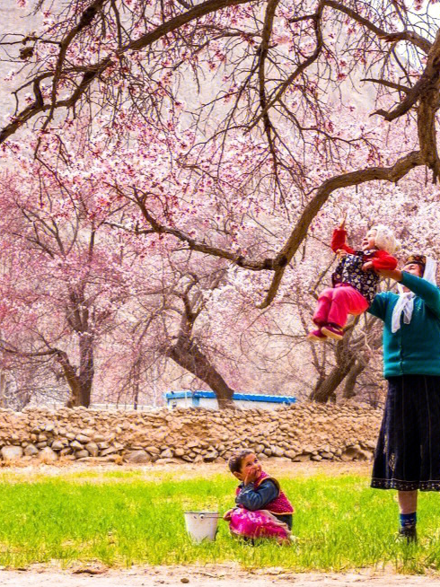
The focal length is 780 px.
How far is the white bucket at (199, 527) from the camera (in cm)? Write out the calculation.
Endpoints: (184, 517), (219, 517)
Real size ≈ 22.3 cm
Size in pixels = 219 - 184 = 35 px
Distance = focal length · real size / size in pixels = 780 · 22.3 / 35 = 497.0 cm
